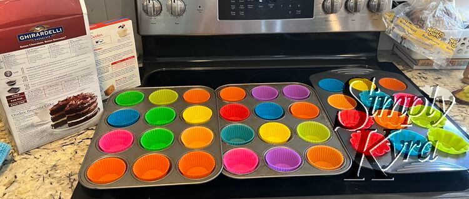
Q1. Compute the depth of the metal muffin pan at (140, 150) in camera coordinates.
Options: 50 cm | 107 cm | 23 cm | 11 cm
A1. 107 cm

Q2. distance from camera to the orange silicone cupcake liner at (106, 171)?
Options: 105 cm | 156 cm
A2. 105 cm

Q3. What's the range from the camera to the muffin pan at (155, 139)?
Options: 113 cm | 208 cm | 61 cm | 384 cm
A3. 113 cm

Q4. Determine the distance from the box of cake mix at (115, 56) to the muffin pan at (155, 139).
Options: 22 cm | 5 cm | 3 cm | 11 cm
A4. 22 cm

